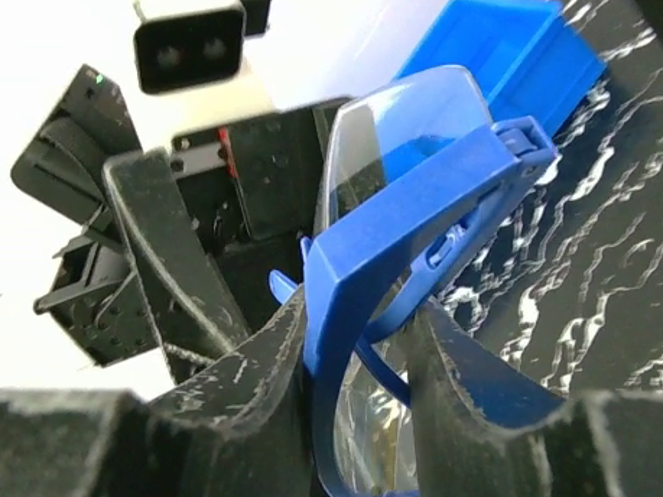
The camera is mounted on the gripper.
| pixel [610, 41] depth | 51.5 cm. |
| pixel [137, 182] depth estimate | 20.5 cm. |
| pixel [562, 124] camera depth | 51.8 cm. |
| sensor-to-pixel [288, 57] distance | 67.7 cm. |
| shallower of pixel [163, 80] and pixel [308, 57] | Pixel [163, 80]. |
| pixel [289, 327] depth value | 11.3 cm. |
